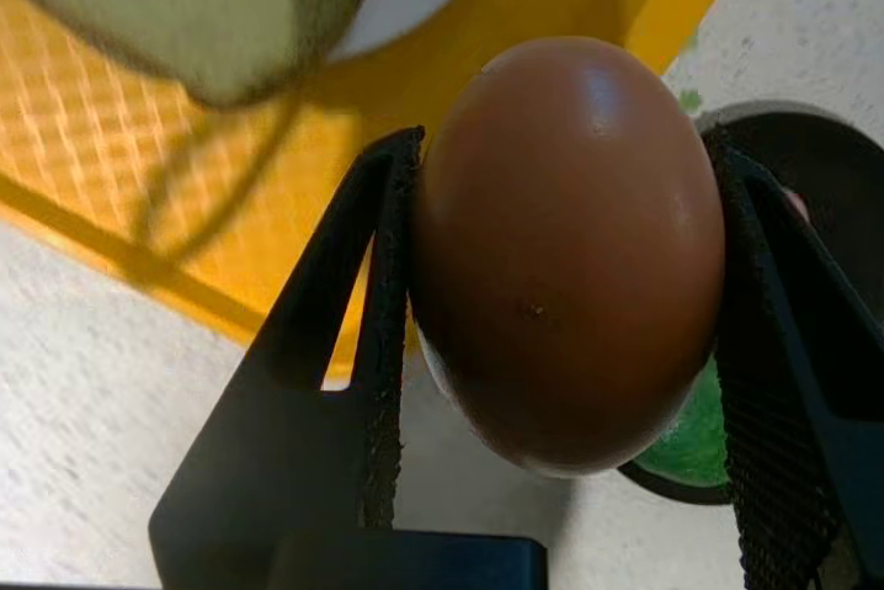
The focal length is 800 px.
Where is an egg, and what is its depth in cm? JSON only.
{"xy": [568, 254], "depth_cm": 8.7}
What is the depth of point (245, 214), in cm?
32.1
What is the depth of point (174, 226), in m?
0.315
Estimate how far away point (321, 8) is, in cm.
27.7
